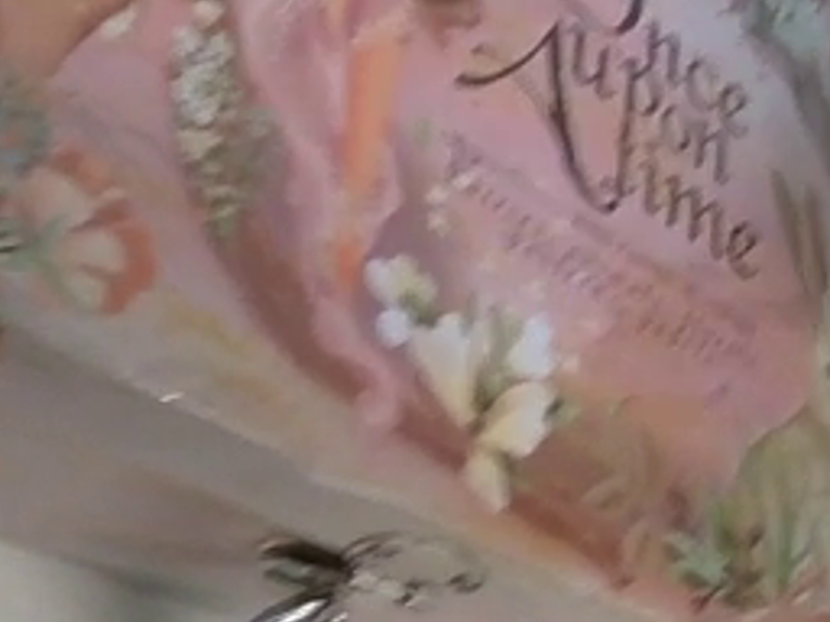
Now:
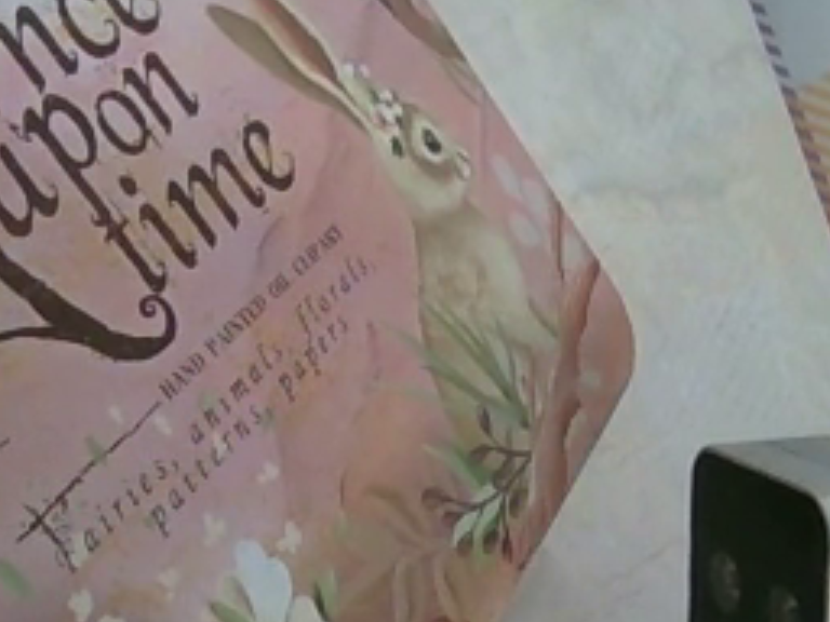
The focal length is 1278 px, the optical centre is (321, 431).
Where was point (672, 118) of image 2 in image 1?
out of view
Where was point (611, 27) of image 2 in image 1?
out of view
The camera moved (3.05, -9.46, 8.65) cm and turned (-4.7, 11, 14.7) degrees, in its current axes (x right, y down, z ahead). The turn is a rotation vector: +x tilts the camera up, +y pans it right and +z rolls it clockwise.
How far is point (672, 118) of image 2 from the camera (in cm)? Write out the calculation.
In image 1: out of view, so can't triangulate
Depth by eye ≈ 51.3 cm
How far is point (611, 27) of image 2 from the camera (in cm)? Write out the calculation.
In image 1: out of view, so can't triangulate
Depth by eye ≈ 49.8 cm
